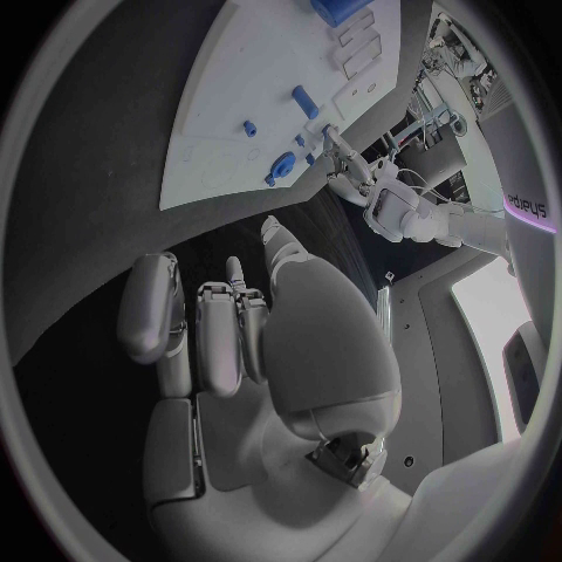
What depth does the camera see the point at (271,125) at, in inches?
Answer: 7.1 in from the camera.
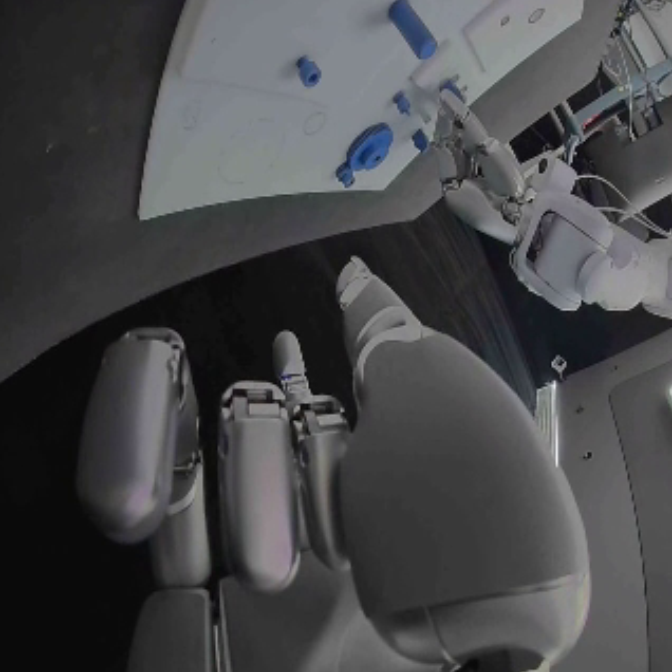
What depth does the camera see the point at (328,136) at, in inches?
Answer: 10.4 in from the camera.
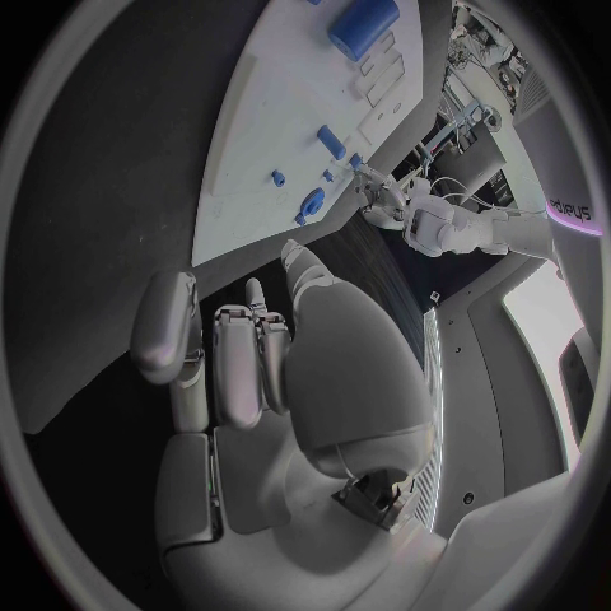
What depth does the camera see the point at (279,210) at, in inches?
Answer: 11.1 in from the camera.
